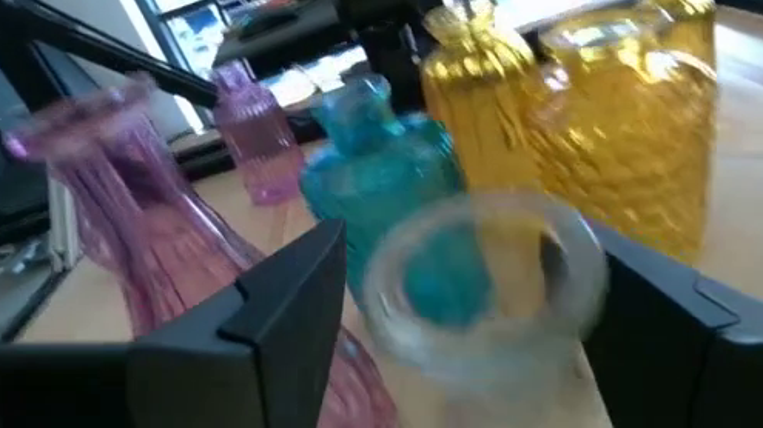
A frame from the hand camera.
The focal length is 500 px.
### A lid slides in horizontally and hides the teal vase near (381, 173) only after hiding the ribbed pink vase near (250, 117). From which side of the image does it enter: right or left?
left

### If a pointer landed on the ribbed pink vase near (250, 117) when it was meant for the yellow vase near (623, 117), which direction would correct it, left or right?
right

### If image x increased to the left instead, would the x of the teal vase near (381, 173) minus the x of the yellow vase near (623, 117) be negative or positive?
positive

